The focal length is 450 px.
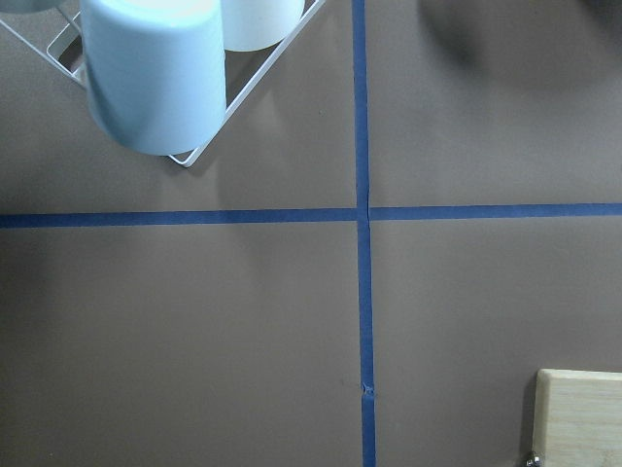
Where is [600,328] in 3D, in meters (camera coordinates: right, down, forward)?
(0.224, 0.072, 0.350)

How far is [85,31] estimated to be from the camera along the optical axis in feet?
0.66

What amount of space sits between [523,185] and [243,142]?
21.9cm

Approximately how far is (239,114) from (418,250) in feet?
0.56

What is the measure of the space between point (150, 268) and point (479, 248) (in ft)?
0.83

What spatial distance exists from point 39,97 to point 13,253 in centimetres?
11.9

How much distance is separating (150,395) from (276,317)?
111 millimetres

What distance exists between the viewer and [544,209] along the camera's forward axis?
0.35 m

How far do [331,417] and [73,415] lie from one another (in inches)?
7.63

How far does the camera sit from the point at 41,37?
1.125 ft

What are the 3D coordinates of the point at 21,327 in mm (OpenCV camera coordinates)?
(-217, 68, 338)

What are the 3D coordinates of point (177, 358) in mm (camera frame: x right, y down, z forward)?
(-101, 92, 341)

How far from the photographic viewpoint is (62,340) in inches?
13.33

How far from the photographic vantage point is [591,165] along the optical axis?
0.35 metres

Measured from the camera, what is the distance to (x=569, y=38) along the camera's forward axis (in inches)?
13.96

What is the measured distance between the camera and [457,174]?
0.35 m

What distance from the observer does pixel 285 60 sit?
0.35m

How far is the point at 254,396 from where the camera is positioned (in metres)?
0.34
